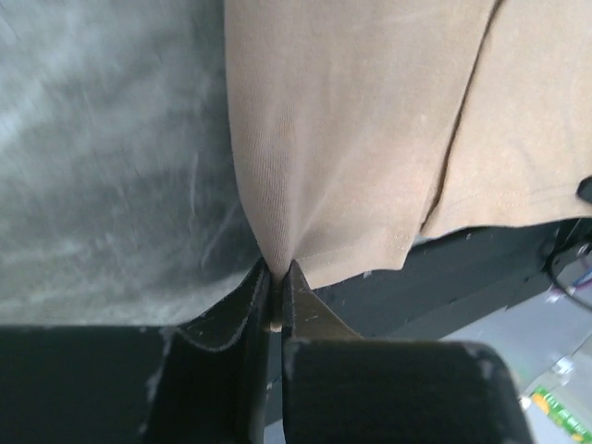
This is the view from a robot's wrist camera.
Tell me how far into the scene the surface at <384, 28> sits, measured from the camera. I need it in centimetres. 11.8 cm
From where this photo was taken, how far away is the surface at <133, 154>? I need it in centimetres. 10.7 cm
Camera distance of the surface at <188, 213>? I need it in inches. 5.0 in
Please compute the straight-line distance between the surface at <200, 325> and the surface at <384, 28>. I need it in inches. 4.2 in
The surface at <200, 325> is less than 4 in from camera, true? Yes
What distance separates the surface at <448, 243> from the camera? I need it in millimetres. 220 mm
